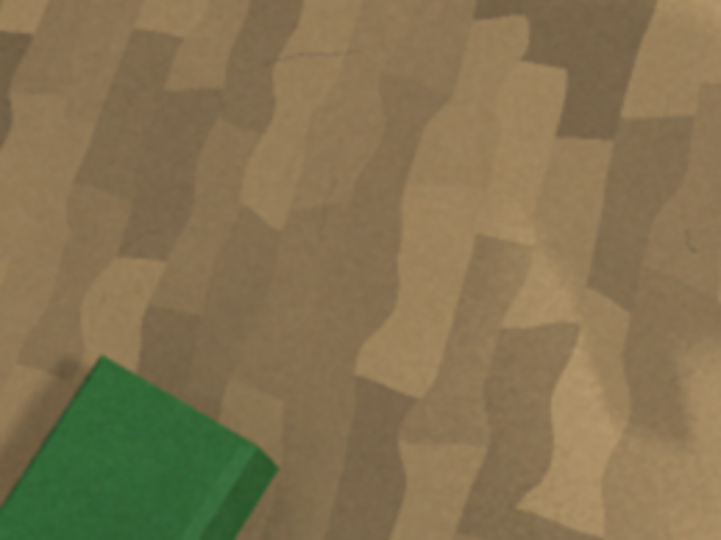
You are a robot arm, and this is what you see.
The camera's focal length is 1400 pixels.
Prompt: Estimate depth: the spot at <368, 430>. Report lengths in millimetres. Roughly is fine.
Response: 177 mm.

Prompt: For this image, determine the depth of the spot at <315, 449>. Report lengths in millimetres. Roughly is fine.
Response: 178 mm.

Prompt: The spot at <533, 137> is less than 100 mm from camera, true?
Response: No.

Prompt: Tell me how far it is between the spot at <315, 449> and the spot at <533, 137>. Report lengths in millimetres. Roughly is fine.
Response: 50 mm.

